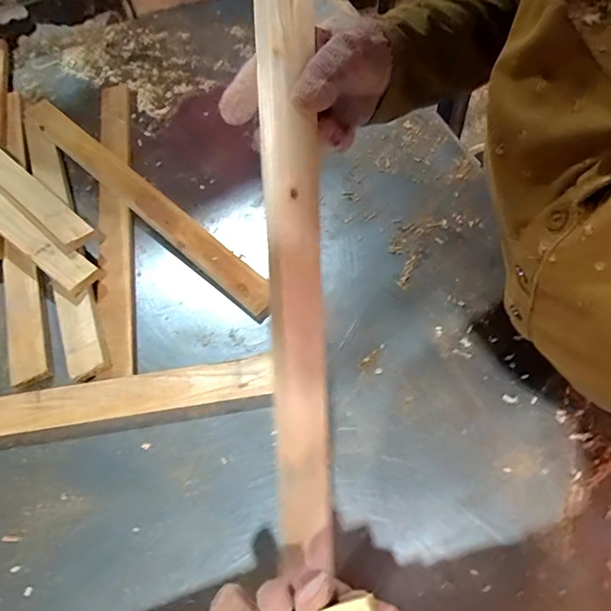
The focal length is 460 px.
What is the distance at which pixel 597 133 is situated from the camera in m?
0.201

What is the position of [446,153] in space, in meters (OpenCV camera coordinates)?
(0.196, -0.212, 0.623)

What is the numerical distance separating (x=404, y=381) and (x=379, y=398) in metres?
0.032

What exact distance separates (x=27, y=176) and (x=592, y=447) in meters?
0.760

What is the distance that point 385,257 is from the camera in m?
0.560

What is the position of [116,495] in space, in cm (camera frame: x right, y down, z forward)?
(-18.3, 18.4, 45.6)

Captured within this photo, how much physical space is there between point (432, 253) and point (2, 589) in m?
0.547

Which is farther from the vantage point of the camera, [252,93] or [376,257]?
[376,257]

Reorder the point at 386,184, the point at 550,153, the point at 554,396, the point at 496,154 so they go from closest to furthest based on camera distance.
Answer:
the point at 550,153 < the point at 496,154 < the point at 554,396 < the point at 386,184

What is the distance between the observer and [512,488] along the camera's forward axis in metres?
0.424

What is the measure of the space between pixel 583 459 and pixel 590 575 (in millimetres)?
95

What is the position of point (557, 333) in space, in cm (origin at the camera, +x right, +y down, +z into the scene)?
(15.1, 1.7, 27.0)

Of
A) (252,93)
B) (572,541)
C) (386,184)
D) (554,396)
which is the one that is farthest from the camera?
(386,184)

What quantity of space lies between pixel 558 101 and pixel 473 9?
0.175m

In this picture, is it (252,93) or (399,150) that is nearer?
(252,93)

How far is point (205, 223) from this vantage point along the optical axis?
2.038 ft

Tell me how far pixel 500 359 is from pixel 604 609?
224 mm

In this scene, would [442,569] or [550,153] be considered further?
[442,569]

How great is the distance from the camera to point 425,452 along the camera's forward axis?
1.468 feet

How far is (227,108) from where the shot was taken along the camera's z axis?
29.1 centimetres

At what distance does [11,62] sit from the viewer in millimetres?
805

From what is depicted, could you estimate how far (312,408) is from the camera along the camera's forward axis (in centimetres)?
34.2

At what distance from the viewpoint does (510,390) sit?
0.466 m
